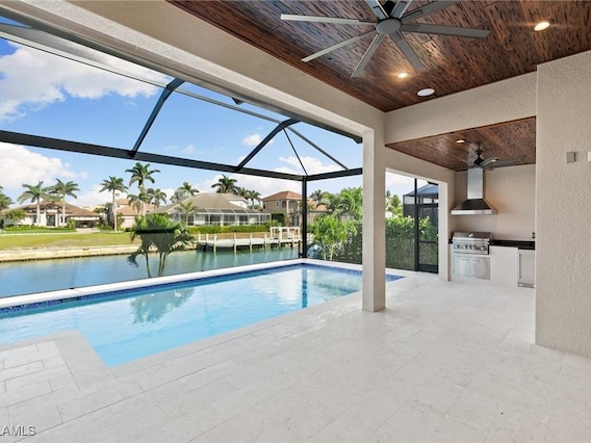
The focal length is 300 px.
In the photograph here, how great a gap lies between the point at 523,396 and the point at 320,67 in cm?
347

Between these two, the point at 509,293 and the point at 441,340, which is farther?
the point at 509,293

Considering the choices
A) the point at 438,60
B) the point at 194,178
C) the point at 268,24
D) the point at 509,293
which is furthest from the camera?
the point at 194,178

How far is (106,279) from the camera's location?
21.0 ft

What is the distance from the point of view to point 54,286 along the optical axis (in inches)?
225

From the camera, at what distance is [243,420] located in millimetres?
2029

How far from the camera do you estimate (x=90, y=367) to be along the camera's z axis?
2.79m

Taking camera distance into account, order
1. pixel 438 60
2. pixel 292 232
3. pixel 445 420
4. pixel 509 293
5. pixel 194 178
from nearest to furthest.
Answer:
1. pixel 445 420
2. pixel 438 60
3. pixel 509 293
4. pixel 194 178
5. pixel 292 232

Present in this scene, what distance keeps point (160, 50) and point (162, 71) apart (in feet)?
6.46

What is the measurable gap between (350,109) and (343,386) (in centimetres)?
324

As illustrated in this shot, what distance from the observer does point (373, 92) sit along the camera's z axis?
3.93m

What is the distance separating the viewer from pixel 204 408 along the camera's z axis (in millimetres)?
2168

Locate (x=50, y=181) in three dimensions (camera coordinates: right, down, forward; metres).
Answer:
(-4.57, -0.75, 5.70)

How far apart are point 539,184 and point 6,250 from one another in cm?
815

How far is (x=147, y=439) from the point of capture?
6.08ft

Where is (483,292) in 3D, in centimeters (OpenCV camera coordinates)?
(349, 132, 565)

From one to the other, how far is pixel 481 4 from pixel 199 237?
23.9ft

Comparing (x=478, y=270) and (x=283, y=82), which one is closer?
(x=283, y=82)

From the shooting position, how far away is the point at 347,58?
10.2 feet

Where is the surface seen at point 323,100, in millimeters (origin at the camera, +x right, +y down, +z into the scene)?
(330, -1447, 3638)

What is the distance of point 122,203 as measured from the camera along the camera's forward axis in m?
6.79

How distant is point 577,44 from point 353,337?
3.64 meters

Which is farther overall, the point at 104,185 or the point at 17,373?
the point at 104,185
